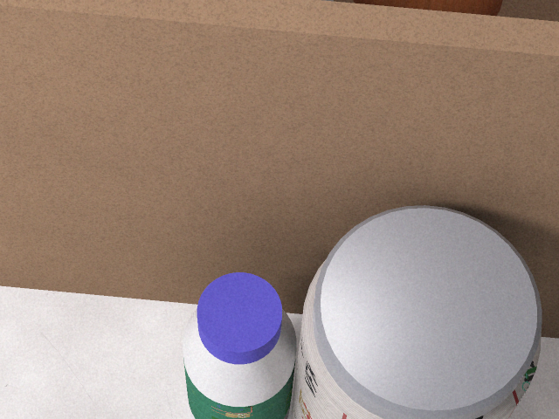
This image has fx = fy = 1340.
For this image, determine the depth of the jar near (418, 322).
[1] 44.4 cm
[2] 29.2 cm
[1] 44.4 cm
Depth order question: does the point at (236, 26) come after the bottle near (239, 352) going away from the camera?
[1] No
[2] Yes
[1] No
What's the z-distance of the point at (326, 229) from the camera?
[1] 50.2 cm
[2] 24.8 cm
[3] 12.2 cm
[1] 50.2 cm
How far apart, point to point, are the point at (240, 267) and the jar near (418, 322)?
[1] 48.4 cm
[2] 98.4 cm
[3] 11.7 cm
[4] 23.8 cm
[3] 11.7 cm
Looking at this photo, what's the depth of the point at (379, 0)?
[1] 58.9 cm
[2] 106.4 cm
[1] 58.9 cm
